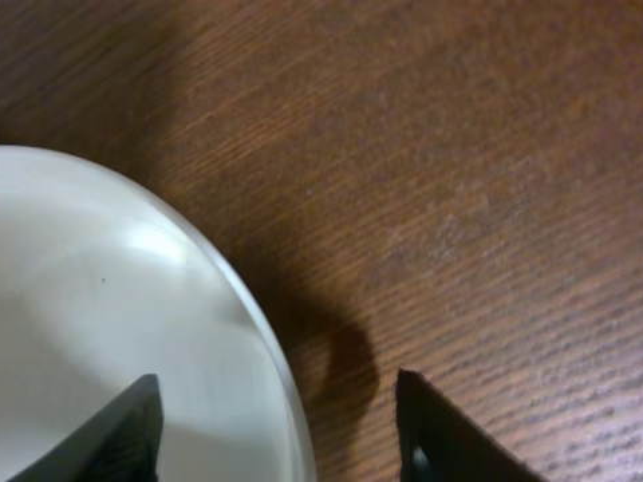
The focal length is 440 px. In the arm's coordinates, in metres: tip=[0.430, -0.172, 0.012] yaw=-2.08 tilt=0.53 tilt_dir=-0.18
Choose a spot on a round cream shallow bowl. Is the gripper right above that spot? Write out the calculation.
Round cream shallow bowl: pixel (38, 288)
Going straight down, the gripper lands at: (279, 381)
Gap right in the picture ≈ -0.071 m
Gap up in the picture ≈ 0.022 m
Picture right, in the arm's axes = (cos(yaw), sin(yaw)) = (cos(-2.08), sin(-2.08)) = (-0.487, -0.873)
Picture up, in the arm's axes = (-sin(yaw), cos(yaw)) = (0.873, -0.487)
Move = gap right · picture right + gap up · picture up = -0.071 · (-0.487, -0.873) + 0.022 · (0.873, -0.487) = (0.054, 0.051) m
Target = tip + move = (0.430, -0.172) + (0.054, 0.051) = (0.484, -0.121) m
Distance to move = √(0.054² + 0.051²) = 0.074 m
Lined up (within 0.02 m)? 0.074 ≥ 0.02, so no
